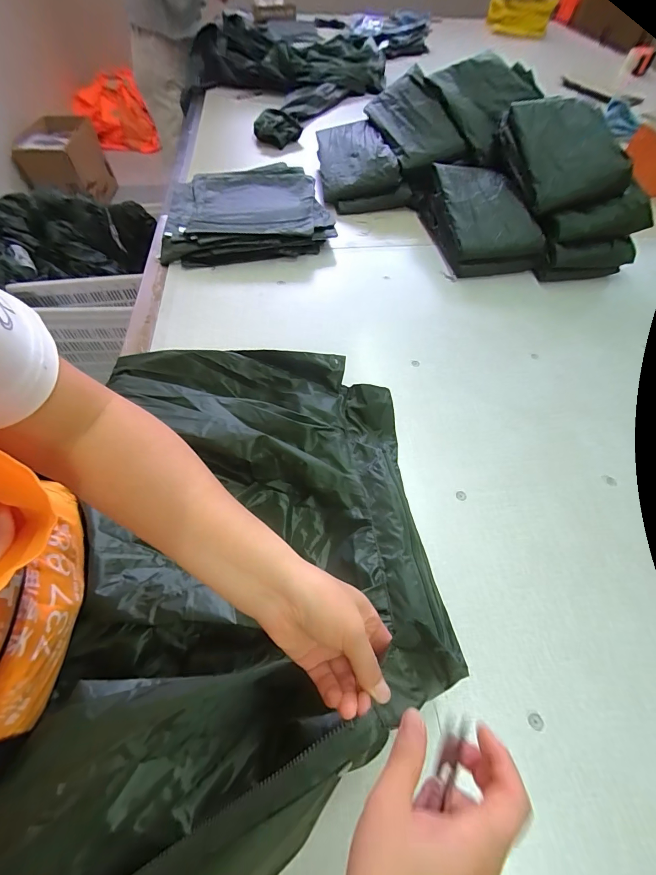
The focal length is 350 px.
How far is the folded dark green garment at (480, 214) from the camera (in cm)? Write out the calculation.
Endpoints: (420, 221), (535, 221)
Actual size ≈ 26.1 cm
Apparent size = 535 − 420 = 115 px
Depth = focal length × actual size / apparent size = 350 × 26.1 / 115 = 79.4 cm
